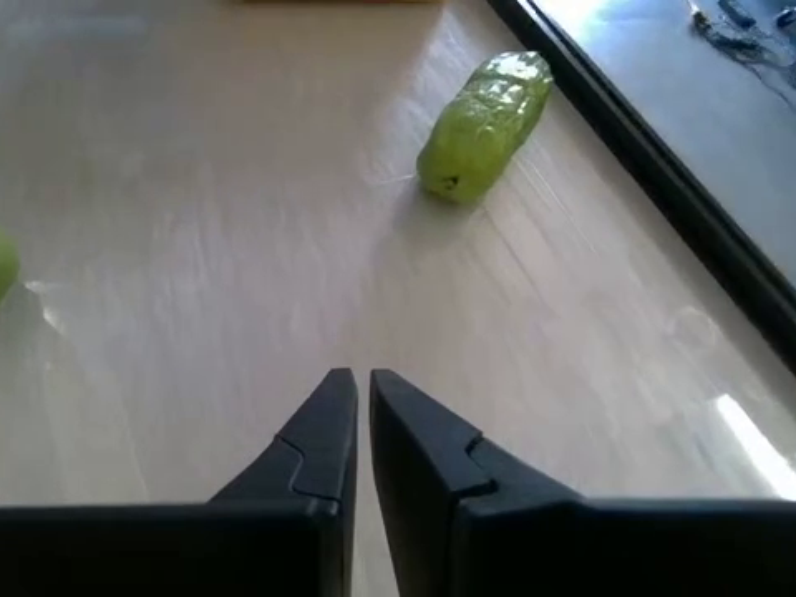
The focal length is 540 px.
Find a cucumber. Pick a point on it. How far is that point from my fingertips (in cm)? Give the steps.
Where the fingertips would meet: at (371, 391), depth ≈ 10.9 cm
Cucumber: at (488, 118), depth ≈ 25.5 cm
Forward = object depth - fingertip depth = 25.5 - 10.9 = 14.6 cm
Right of the fingertips ≈ 7.0 cm
Down from the fingertips ≈ -10.5 cm
Straight-line distance = √(forward² + right² + down²) = √(14.6² + 7.0² + (-10.5)²) = 19.3 cm
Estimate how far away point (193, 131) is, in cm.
26.6
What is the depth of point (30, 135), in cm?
24.4
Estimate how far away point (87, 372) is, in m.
0.195
